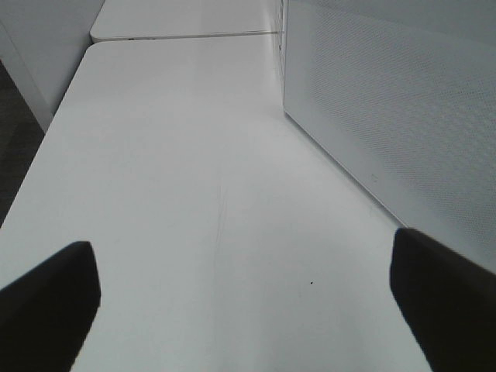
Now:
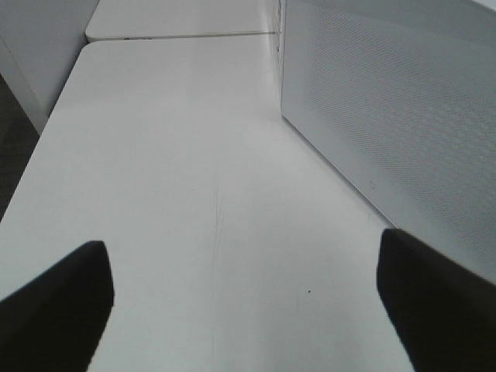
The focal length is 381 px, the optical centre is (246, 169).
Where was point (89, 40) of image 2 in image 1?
[94, 41]
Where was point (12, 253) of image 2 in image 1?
[18, 249]
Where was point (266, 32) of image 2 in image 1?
[269, 32]
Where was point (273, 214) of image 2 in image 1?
[277, 210]
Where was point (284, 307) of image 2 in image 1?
[288, 301]
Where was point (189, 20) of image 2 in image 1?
[192, 20]
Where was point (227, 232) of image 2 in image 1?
[231, 227]
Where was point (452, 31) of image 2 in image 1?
[454, 23]
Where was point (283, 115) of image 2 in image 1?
[285, 112]
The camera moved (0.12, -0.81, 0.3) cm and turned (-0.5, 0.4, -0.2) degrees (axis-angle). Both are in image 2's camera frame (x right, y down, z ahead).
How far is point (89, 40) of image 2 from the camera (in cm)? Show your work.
Match in image 1: (94, 41)
Lens distortion: small
With the camera's turn undone = (94, 41) rotated by (0.5, -0.4, 0.2) degrees = (91, 36)
Shift in y = 36 - 40 = -4 px, too small to triangulate
Depth ≈ 72.0 cm
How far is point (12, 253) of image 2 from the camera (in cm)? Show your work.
Match in image 1: (18, 249)
Lens distortion: small
With the camera's turn undone = (18, 249) rotated by (0.5, -0.4, 0.2) degrees = (15, 245)
Shift in y = 245 - 253 = -8 px, too small to triangulate
Depth ≈ 42.3 cm
